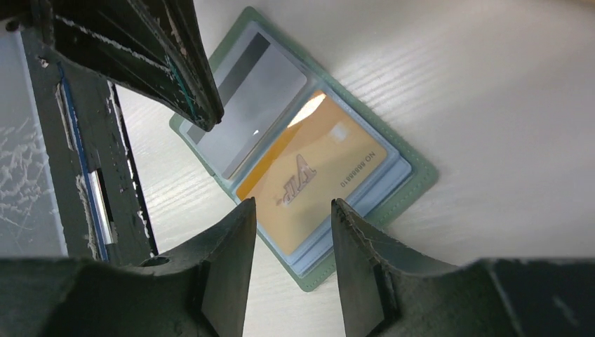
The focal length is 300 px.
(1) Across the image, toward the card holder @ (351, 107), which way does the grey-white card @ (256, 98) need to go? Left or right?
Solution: right
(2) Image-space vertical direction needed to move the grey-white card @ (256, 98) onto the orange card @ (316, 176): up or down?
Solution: down
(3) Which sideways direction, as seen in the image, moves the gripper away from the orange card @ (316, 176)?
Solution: left
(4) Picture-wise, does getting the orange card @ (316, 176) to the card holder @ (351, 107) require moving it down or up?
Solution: up
